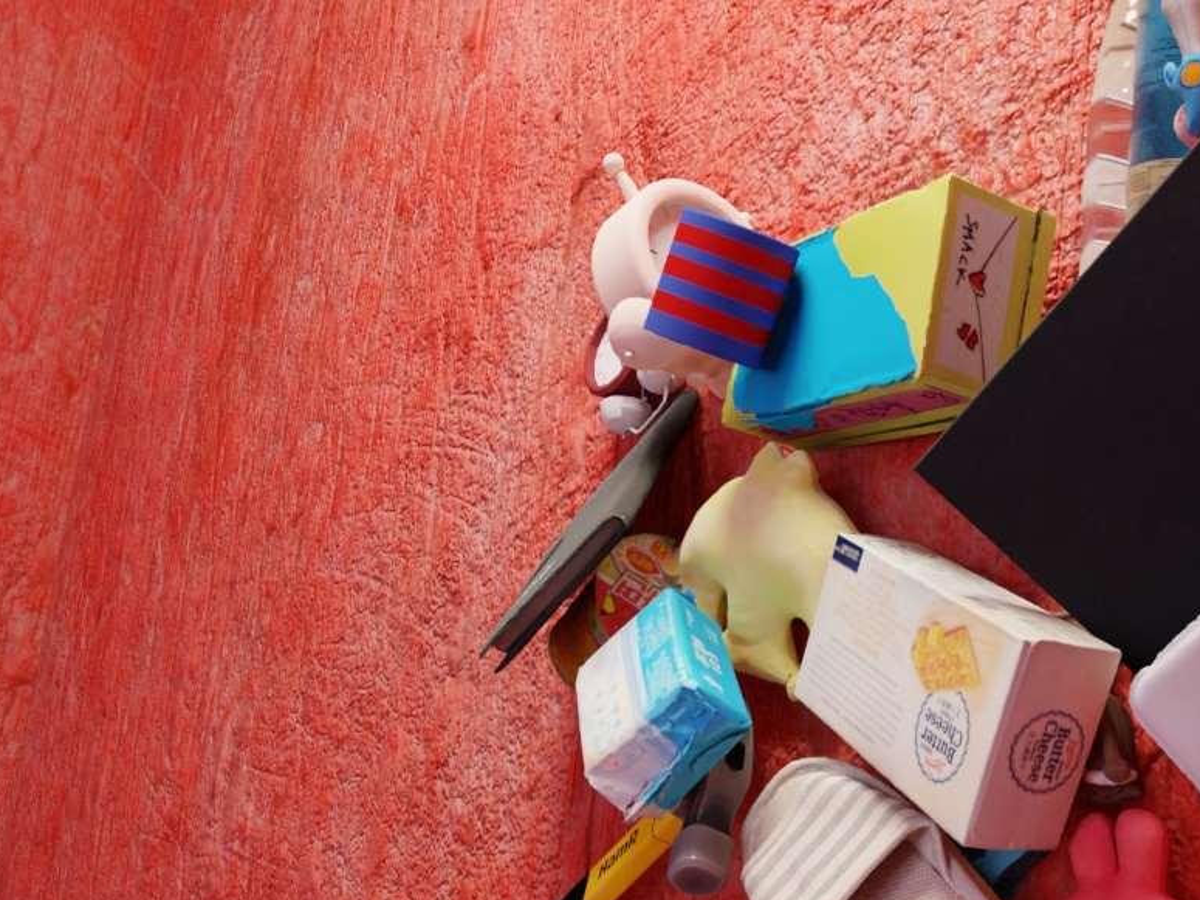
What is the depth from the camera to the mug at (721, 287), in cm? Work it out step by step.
Edges: (744, 225), (700, 352)
Actual size across the view ≈ 8.3 cm
Apparent size = √((744 − 700)² + (352 − 225)²) = 134 px
Focal length ≈ 1420 px
Distance from the camera = focal length × actual size ÷ apparent size = 1420 × 8.3 ÷ 134 = 88.0 cm
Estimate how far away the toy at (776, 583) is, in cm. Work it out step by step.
Edges: (807, 454), (732, 662)
Actual size across the view ≈ 14.0 cm
Apparent size = √((807 − 732)² + (662 − 454)²) = 221 px
Distance from the camera = focal length × actual size ÷ apparent size = 1420 × 14.0 ÷ 221 = 90.0 cm
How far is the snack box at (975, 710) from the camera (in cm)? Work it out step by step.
Edges: (808, 632), (1085, 766)
Actual size across the view ≈ 16.1 cm
Apparent size = √((1085 − 808)² + (766 − 632)²) = 308 px
Distance from the camera = focal length × actual size ÷ apparent size = 1420 × 16.1 ÷ 308 = 74.2 cm
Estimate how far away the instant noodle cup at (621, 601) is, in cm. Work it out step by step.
Edges: (550, 661), (674, 540)
Actual size across the view ≈ 12.1 cm
Apparent size = √((674 − 550)² + (661 − 540)²) = 173 px
Distance from the camera = focal length × actual size ÷ apparent size = 1420 × 12.1 ÷ 173 = 99.3 cm
